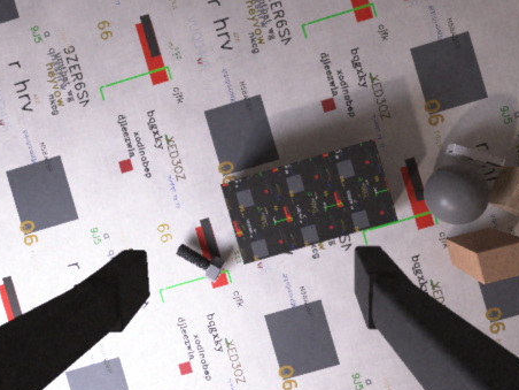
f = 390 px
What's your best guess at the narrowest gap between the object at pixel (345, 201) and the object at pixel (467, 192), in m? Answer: 0.04
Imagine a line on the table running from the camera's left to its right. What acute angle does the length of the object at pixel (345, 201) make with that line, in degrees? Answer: 17
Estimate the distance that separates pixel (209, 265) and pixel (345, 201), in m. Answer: 0.17
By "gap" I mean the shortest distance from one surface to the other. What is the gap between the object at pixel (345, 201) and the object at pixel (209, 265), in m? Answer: 0.03
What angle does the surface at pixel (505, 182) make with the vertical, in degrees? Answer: 0
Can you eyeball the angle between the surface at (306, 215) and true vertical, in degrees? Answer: 90
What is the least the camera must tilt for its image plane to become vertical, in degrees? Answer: 83
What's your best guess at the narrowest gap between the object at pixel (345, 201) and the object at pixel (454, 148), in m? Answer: 0.09
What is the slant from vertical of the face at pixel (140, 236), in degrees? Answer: 90
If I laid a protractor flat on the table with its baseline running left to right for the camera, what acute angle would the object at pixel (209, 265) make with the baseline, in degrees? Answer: 29
